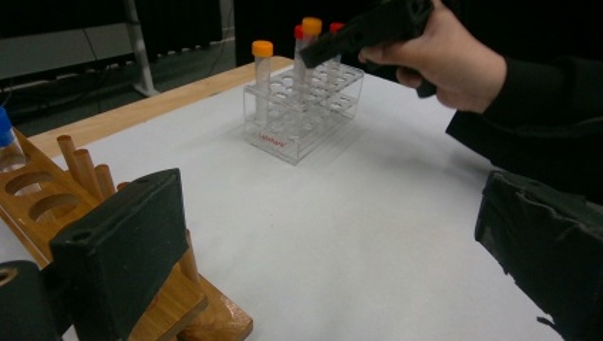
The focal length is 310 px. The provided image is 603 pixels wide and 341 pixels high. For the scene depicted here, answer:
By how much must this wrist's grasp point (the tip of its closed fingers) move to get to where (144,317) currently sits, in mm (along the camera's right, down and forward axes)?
(-75, 53, 14)

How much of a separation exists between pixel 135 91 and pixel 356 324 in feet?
6.381

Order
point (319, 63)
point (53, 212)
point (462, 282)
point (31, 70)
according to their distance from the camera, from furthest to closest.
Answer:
1. point (31, 70)
2. point (319, 63)
3. point (462, 282)
4. point (53, 212)

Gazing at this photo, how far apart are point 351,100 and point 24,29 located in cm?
189.2

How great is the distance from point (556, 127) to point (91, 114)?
6.012 feet

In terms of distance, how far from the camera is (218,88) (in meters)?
0.554

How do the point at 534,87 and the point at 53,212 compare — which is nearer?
the point at 53,212

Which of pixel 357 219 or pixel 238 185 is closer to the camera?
pixel 357 219

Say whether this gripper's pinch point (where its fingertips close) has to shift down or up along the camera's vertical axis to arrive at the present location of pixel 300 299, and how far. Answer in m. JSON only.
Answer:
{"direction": "down", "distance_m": 0.089}

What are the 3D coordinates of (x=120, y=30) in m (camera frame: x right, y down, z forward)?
(-0.906, -0.703, 1.530)

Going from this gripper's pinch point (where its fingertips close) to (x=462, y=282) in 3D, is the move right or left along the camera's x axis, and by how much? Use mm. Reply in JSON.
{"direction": "right", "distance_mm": 124}

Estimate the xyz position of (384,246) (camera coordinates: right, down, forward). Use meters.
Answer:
(0.075, 0.068, 0.279)

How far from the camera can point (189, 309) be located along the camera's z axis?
5.21 inches

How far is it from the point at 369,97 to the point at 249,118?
0.252 meters

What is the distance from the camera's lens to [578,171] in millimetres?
310

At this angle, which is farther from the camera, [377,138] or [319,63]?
[377,138]

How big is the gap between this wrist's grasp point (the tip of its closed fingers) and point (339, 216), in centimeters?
19.4

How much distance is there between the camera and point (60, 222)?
0.161 metres

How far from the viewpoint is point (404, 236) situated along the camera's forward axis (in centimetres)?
29.0

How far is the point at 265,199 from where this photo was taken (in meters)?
0.313

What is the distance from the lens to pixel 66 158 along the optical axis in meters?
0.239

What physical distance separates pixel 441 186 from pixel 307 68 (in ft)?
0.669

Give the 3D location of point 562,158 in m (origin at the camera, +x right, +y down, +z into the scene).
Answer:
(0.265, -0.013, 0.311)

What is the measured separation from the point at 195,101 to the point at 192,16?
2.143 m

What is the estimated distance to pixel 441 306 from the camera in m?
0.237

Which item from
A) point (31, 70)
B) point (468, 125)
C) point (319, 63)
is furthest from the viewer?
point (31, 70)

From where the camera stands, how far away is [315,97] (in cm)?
35.7
